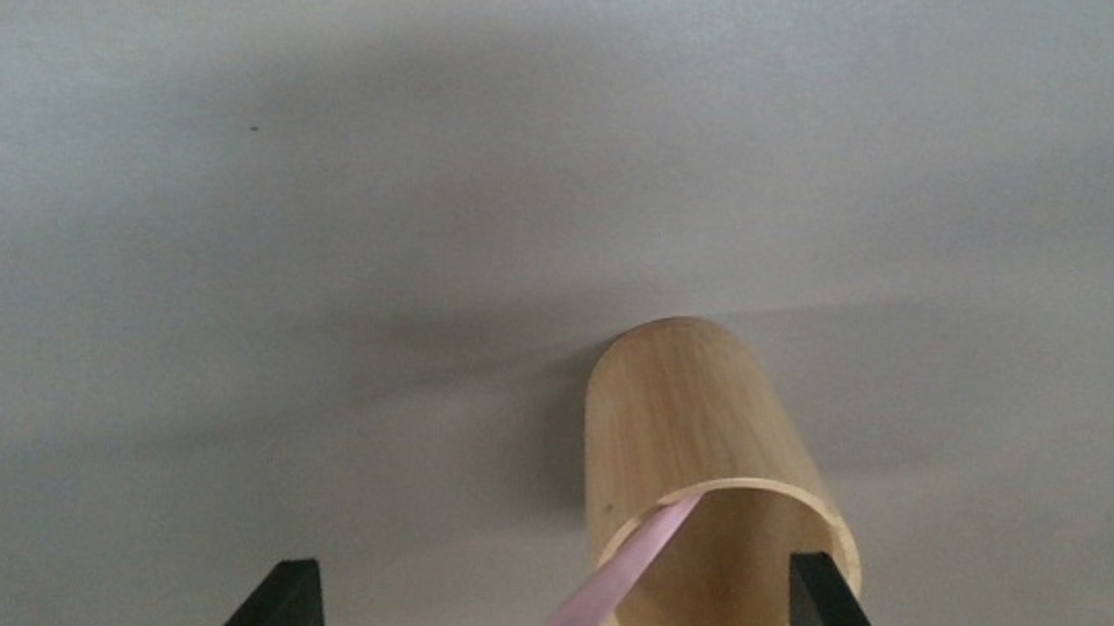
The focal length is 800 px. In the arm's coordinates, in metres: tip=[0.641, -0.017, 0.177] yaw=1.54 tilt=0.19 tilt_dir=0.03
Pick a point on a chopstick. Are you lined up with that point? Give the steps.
Chopstick: pixel (612, 581)
Where the gripper would land: (576, 296)
Offset right in the picture ~ 0.011 m
Offset up in the picture ~ -0.026 m
Picture right, in the arm's axes = (cos(yaw), sin(yaw)) = (cos(1.54), sin(1.54)) = (0.031, 1.000)
Picture up, in the arm's axes = (-sin(yaw), cos(yaw)) = (-1.000, 0.031)
Move = offset right * picture right + offset up * picture up = 0.011 * (0.031, 1.000) + (-0.026) * (-1.000, 0.031) = (0.026, 0.010) m
New position = tip + move = (0.641, -0.017) + (0.026, 0.010) = (0.667, -0.007) m
Length of the move = sqrt(0.026**2 + 0.010**2) = 0.028 m
Lined up (within 0.02 m)? 0.028 >= 0.02, so no
